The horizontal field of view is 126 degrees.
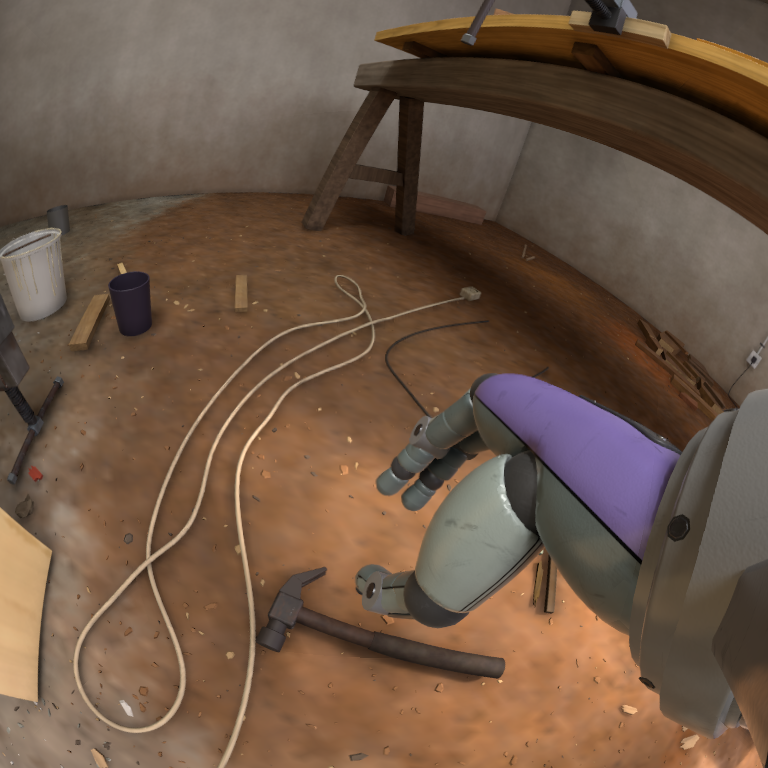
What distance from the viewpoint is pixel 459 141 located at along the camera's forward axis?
209.1 cm

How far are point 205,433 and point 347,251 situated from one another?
36.30 inches

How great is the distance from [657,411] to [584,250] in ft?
5.875

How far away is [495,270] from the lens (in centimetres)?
152.2

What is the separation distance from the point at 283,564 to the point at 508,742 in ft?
1.203

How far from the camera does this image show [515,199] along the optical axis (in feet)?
8.520

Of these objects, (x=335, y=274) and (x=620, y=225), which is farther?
(x=620, y=225)

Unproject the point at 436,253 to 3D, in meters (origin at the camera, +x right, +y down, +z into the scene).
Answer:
(0.232, -0.577, 1.459)

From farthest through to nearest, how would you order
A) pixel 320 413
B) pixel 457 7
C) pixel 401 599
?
pixel 457 7 → pixel 320 413 → pixel 401 599

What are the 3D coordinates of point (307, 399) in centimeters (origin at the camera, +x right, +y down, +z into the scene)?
(-13.4, 2.7, 60.0)

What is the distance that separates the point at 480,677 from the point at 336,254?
3.958ft

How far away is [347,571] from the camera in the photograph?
0.390m

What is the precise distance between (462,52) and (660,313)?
2099mm

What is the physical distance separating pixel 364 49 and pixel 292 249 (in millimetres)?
1483

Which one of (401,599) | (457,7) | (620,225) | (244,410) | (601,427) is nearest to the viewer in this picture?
(601,427)

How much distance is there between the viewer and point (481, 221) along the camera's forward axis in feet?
7.877

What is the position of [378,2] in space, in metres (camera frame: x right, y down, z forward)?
(-0.031, -2.168, 1.120)

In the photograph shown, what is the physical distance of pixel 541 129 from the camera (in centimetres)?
216.0

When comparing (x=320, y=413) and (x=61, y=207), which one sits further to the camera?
(x=61, y=207)

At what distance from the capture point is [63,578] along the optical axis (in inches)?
9.78

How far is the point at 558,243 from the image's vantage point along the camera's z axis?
2385mm

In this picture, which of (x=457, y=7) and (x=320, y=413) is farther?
(x=457, y=7)

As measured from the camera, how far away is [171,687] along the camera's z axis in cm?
21.8
